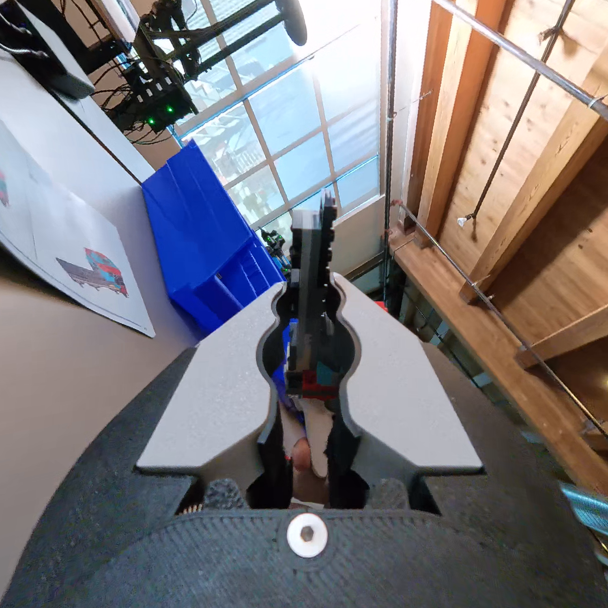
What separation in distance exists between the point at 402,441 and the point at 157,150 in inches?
125.37

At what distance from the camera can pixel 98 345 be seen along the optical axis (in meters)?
0.187

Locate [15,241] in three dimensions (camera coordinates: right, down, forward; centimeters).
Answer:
(-13.9, -2.9, 15.9)

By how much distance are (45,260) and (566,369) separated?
543.7 centimetres

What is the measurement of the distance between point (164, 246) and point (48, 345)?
0.242 metres

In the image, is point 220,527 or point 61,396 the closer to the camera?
point 220,527

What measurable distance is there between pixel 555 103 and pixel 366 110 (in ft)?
5.648

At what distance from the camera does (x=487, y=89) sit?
312.4cm

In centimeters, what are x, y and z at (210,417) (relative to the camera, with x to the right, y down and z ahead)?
(-2.1, 2.6, 7.3)

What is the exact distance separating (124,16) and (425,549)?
1611 mm

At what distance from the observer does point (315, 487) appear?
0.714ft

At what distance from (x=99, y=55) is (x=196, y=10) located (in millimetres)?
898

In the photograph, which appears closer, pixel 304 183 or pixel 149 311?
pixel 149 311

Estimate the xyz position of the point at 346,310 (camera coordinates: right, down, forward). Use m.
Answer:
(0.014, 0.002, 0.109)

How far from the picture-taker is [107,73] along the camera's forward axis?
214.8 centimetres

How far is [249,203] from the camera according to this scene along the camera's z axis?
3.883 metres

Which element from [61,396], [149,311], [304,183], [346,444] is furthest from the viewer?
[304,183]

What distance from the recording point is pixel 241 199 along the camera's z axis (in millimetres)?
3788

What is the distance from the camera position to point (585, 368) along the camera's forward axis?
389.3 cm

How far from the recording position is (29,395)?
129 millimetres

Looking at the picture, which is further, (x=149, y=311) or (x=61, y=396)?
(x=149, y=311)

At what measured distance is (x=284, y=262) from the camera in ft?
8.590

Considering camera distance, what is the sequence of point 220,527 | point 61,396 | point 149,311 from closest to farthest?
1. point 220,527
2. point 61,396
3. point 149,311
